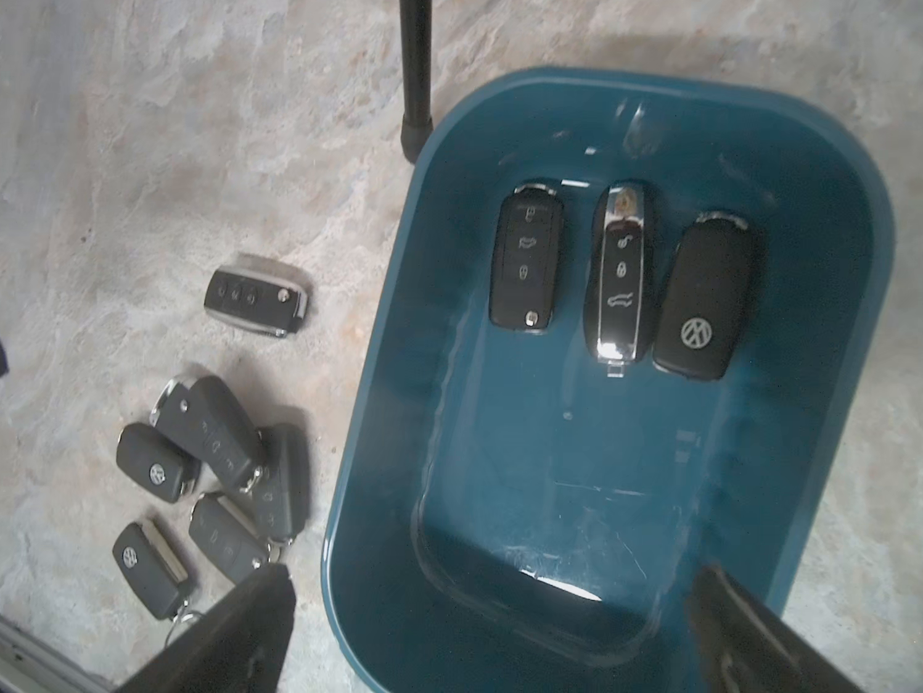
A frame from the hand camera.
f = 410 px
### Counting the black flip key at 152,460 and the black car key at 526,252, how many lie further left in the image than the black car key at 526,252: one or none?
one

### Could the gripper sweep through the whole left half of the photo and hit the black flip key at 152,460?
yes

